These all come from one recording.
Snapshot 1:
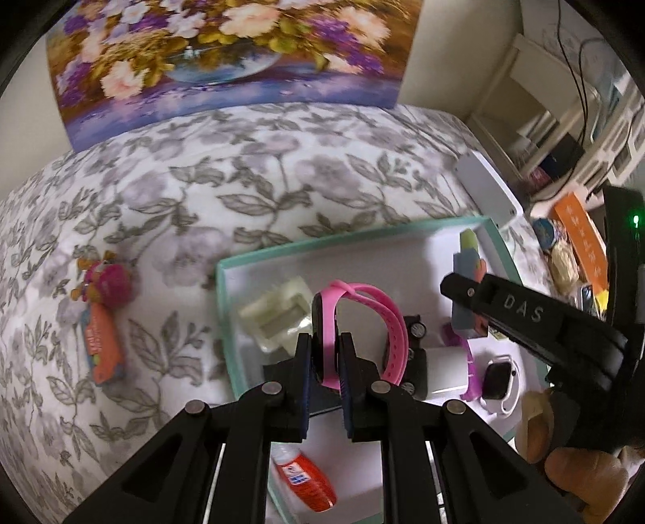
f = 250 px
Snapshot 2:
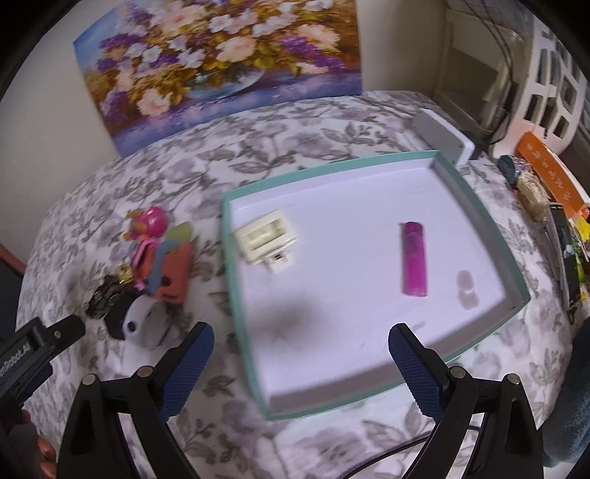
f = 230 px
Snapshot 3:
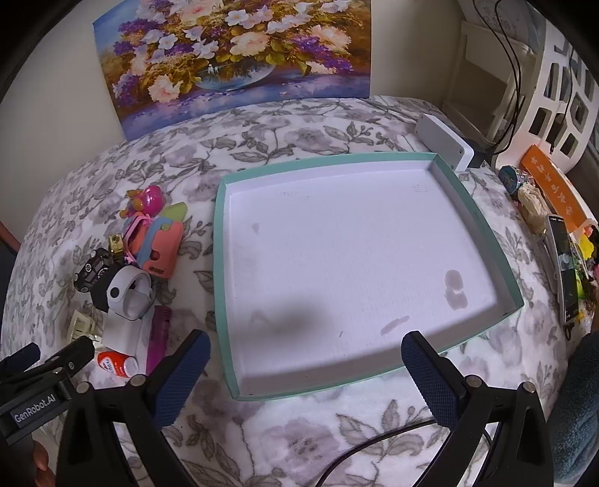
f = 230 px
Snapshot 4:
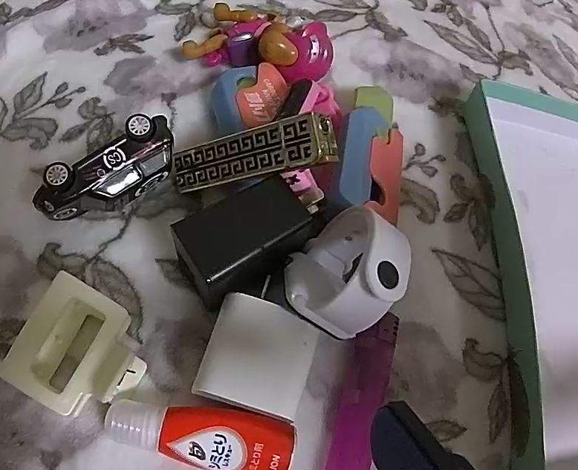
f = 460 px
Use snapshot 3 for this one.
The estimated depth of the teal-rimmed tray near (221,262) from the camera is 19.9 cm.
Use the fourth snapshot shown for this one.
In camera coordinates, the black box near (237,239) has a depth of 17.2 cm.
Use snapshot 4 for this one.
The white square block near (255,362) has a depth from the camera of 16.7 cm.
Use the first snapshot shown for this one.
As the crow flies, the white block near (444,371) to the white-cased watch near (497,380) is 7.3 cm.
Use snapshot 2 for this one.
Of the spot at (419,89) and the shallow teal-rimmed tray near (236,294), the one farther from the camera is the spot at (419,89).
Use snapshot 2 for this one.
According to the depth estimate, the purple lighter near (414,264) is 20.0 cm from the camera.
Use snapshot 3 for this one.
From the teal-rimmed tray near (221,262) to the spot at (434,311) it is 20.4 cm.
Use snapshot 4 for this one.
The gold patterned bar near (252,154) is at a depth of 18.9 cm.
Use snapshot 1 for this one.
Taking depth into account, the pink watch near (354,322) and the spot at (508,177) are 46.2 cm apart.
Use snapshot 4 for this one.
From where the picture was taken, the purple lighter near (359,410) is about 18.2 cm away.
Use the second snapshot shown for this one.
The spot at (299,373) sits 17.7 cm from the camera.
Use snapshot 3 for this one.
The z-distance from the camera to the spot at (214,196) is 26.8 cm.
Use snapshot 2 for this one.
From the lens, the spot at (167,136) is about 39.4 cm away.
